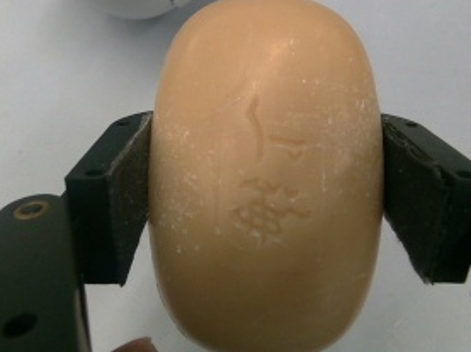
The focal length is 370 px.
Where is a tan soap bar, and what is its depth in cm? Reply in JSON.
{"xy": [266, 152], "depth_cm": 7.4}
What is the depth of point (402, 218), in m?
0.086
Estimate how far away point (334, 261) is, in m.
0.077
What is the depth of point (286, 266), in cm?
7.5
